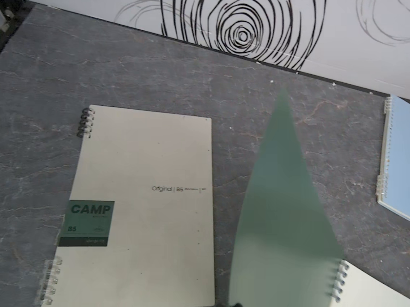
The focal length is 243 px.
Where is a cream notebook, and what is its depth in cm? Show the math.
Pixel: (147, 199)
Endpoints: (66, 210), (213, 217)
Span in pixels = sqrt((213 - 66)^2 + (217 - 210)^2) = 147 px
True span: about 18.5 cm
Depth = focal length * true span / span in pixels = 243 * 18.5 / 147 = 30.6 cm
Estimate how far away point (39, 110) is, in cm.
35.5
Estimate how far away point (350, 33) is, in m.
0.483
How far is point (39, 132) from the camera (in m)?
0.341
